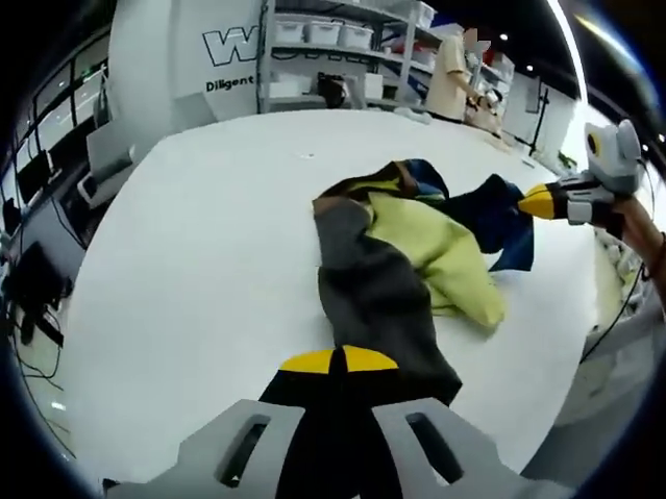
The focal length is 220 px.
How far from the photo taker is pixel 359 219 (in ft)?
0.78

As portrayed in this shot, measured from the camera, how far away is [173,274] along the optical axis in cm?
20.1

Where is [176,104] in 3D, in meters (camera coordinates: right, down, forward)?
(-1.190, -1.094, 1.079)

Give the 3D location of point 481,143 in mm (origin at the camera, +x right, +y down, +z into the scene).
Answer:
(773, -559, 868)

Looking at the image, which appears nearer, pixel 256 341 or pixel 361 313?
pixel 361 313

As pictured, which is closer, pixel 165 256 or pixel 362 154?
pixel 165 256

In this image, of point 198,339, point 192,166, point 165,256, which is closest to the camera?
point 198,339

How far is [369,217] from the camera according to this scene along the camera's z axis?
0.804 ft

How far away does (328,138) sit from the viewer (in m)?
0.54

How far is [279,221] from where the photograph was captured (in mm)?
274

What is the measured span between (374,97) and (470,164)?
80.30 inches

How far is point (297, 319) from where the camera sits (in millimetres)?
182

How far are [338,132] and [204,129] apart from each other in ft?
1.74

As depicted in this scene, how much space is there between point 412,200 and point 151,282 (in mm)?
320

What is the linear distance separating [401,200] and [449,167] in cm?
35.9

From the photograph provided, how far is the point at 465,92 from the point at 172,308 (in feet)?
5.94

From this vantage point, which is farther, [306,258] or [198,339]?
[306,258]

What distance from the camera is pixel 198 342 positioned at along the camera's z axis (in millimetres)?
154

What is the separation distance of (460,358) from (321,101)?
8.032 ft

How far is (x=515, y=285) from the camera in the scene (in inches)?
8.48

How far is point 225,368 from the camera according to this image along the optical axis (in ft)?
0.47

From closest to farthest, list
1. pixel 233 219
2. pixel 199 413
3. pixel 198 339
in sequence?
pixel 199 413
pixel 198 339
pixel 233 219

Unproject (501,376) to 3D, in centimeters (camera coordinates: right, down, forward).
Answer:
(16.0, 12.1, 13.7)
